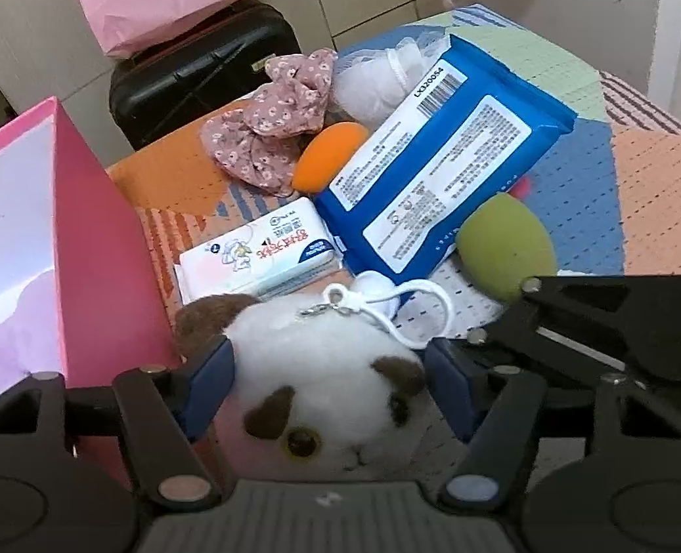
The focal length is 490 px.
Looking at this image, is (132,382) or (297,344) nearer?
(132,382)

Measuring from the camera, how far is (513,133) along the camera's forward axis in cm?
19.8

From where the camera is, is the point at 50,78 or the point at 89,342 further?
the point at 50,78

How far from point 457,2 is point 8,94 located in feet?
3.374

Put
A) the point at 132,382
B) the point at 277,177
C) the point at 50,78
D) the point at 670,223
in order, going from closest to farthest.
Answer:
the point at 132,382 < the point at 670,223 < the point at 277,177 < the point at 50,78

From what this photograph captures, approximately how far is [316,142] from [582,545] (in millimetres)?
246

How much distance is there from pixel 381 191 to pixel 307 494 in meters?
0.189

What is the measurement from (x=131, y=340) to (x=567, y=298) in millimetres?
166

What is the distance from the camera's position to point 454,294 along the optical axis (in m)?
0.232

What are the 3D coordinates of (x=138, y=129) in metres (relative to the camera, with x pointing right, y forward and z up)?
(-0.347, 0.764, 0.248)

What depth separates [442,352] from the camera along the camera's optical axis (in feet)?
0.456

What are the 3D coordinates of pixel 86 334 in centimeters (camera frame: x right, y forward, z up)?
(-8.2, 14.4, -2.0)

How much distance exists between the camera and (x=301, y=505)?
0.058 m

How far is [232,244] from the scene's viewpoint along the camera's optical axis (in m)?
0.255

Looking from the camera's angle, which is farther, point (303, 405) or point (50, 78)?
point (50, 78)

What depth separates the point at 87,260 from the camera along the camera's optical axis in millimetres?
178

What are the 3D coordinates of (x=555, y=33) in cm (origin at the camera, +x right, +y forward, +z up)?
(44.7, 84.5, 48.9)

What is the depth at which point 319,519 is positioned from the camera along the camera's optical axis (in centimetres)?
5.6

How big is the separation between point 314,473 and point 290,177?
0.614 feet

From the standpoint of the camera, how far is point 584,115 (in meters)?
0.278

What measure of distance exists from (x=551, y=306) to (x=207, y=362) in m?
0.113

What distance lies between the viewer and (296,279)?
246mm

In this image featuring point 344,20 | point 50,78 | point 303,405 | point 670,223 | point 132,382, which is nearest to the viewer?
point 132,382
